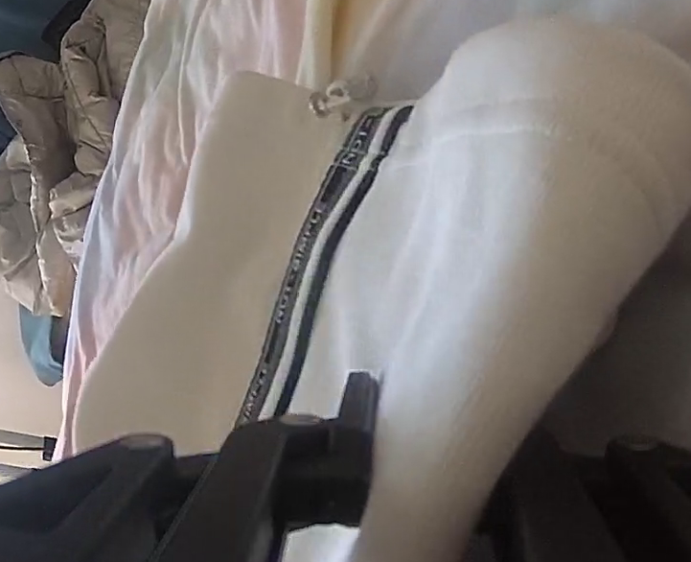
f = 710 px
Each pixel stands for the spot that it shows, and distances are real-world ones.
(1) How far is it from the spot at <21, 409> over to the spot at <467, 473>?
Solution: 1.777m
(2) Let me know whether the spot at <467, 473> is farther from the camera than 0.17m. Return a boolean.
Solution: false
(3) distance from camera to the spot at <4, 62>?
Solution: 1.101m
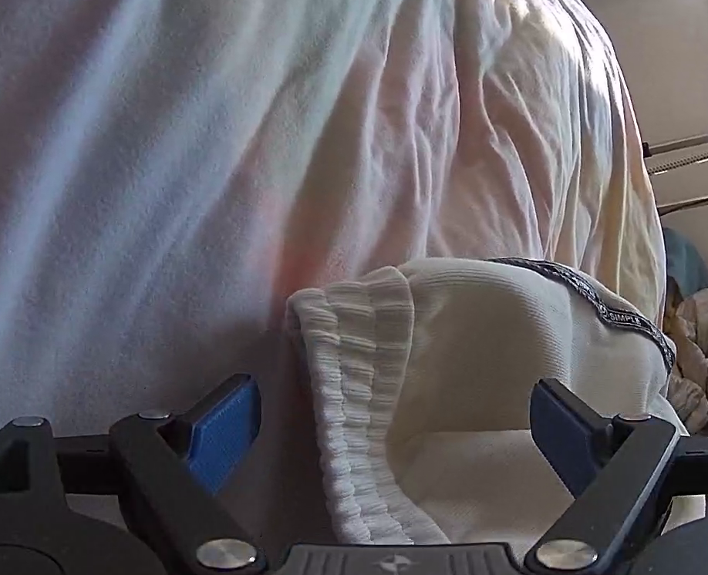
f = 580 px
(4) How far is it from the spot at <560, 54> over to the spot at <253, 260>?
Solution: 0.318m
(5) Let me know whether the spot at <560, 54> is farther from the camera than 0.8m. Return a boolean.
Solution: false
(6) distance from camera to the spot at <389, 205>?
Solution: 0.215m
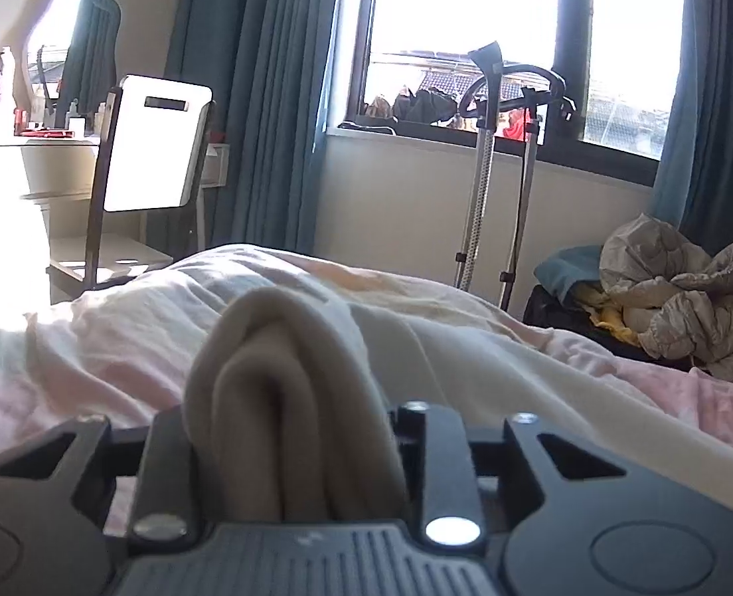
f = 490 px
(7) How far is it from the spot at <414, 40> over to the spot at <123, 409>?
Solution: 1.861m
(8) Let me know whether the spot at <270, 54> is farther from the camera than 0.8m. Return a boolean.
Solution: true
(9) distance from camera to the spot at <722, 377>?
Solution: 0.942m
